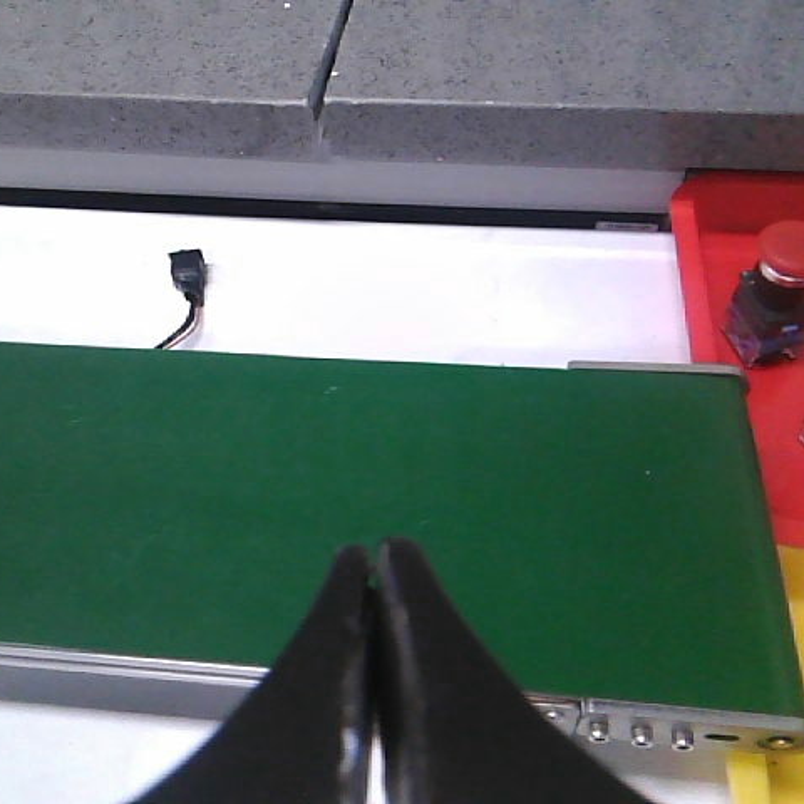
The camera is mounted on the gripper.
In this image, how far are the gripper's fingertips from the red button seen at (x=799, y=250)? In meters, please.
about 0.362 metres
